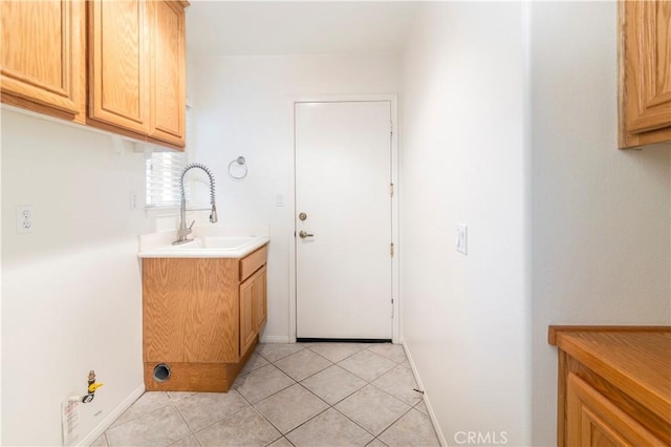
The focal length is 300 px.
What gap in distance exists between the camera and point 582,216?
2.52 feet

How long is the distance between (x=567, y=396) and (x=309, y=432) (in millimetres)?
1268

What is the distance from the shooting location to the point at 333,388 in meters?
1.93

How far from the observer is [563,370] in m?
0.76

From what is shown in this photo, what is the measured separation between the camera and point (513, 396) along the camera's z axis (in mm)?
826

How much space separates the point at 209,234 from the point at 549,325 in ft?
8.12

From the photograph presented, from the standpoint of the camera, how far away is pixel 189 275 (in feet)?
6.11

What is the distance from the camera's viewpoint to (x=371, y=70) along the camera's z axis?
2.56 m

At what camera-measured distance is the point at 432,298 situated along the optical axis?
1.63 metres

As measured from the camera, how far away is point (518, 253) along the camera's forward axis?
2.59ft

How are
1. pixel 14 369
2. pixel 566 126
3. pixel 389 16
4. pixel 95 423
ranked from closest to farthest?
pixel 566 126 → pixel 14 369 → pixel 95 423 → pixel 389 16

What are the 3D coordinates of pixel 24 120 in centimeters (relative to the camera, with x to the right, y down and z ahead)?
(-124, -41, 118)

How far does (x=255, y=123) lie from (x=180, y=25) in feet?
2.82

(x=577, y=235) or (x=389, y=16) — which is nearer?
(x=577, y=235)

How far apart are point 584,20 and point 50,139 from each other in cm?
194

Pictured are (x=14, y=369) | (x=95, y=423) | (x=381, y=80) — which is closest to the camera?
(x=14, y=369)

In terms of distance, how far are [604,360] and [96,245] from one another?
2.03m

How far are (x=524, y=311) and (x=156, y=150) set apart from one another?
214cm

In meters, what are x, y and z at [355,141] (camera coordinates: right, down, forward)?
(0.18, -0.72, 2.57)

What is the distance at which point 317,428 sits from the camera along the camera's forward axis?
159cm

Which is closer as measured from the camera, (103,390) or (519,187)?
(519,187)

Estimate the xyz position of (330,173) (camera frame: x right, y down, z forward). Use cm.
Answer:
(-4, -43, 258)
